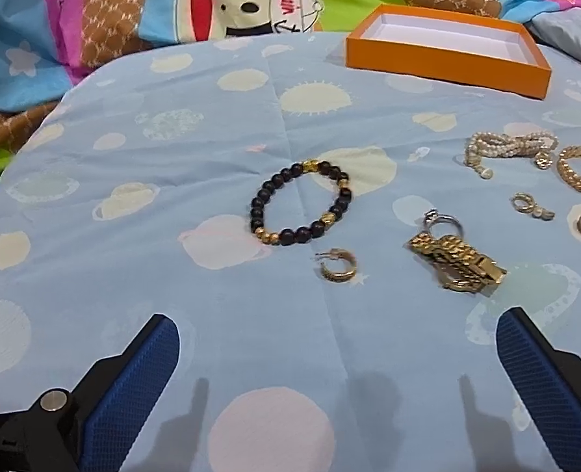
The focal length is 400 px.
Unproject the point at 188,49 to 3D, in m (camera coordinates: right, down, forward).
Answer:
(-0.131, -0.227, 0.446)

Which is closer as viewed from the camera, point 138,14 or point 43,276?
point 43,276

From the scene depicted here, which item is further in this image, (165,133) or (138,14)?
(138,14)

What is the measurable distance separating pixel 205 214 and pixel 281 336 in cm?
9.3

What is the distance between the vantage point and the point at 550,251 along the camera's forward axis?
7.25 inches

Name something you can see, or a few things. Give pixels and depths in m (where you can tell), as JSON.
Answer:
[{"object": "empty orange box", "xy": [448, 56], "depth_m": 0.327}, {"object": "black bead bracelet", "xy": [302, 199]}, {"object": "gold watch", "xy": [458, 264], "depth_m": 0.177}, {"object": "small gold hoop", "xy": [338, 265]}, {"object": "pearl strand", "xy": [510, 150]}, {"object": "light blue bedspread", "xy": [179, 140], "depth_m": 0.288}]

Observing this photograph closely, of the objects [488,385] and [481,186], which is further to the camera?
[481,186]

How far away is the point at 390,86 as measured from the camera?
338 mm

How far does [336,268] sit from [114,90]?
0.321 metres

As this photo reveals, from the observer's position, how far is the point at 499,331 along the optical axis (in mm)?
107

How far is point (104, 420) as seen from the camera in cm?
7.2

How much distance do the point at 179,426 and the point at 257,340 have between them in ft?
0.166

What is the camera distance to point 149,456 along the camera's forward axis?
13.1 cm

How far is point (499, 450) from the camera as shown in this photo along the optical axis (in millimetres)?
120

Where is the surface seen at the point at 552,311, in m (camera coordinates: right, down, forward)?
(0.123, 0.039, 0.158)

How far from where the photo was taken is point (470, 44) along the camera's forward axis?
42.1 centimetres

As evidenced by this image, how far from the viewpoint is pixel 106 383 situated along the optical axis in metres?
0.080

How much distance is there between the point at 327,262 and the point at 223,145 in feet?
0.435
